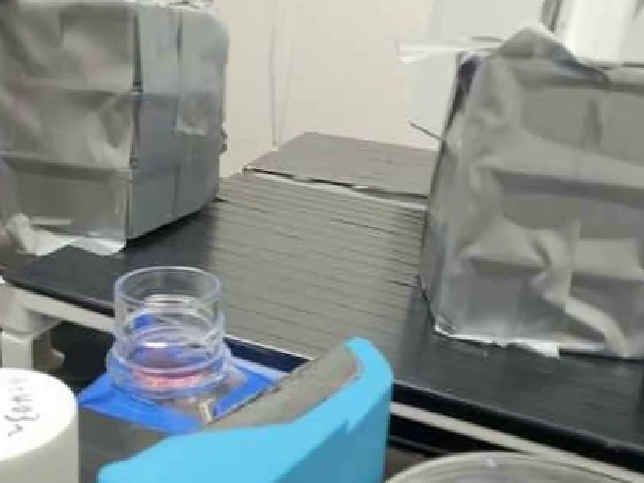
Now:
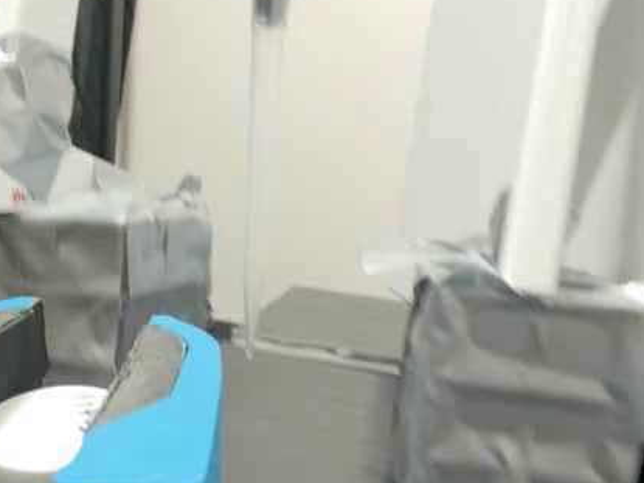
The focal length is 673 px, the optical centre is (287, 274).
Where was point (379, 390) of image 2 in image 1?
[402, 218]
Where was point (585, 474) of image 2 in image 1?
[632, 269]
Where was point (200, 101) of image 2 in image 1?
out of view
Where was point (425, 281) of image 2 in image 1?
[471, 62]
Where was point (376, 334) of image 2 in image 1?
[394, 174]
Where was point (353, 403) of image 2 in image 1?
[375, 228]
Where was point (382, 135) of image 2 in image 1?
out of view
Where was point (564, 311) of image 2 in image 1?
[629, 86]
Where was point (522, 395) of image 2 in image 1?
[572, 184]
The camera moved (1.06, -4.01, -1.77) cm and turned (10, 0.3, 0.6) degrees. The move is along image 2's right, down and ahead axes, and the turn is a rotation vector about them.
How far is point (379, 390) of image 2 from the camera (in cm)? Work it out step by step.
In image 1: (402, 218)
Lens distortion: small
With the camera's turn undone = (402, 218) rotated by (-10, -0.3, -0.6) degrees = (398, 335)
Parallax in y = 335 - 390 = -55 px
Pixels from centre = 335 - 274 = 61 px
Depth = (focal length · move down - pixels from centre · move ahead) / parallax = (673 · (-4.01) - 61 · (-1.77)) / (-55) = (-2698.73 - (-107.97)) / (-55) = -2590.76 / (-55) = 47.1 cm
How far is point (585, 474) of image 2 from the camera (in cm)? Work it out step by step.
In image 1: (632, 269)
Lens distortion: small
With the camera's turn undone = (632, 269) rotated by (-10, -0.3, -0.6) degrees = (633, 384)
Parallax in y = 384 - 474 = -90 px
Pixels from centre = 384 - 274 = 110 px
Depth = (focal length · move down - pixels from centre · move ahead) / parallax = (673 · (-4.01) - 110 · (-1.77)) / (-90) = (-2698.73 - (-194.7)) / (-90) = -2504.03 / (-90) = 27.8 cm
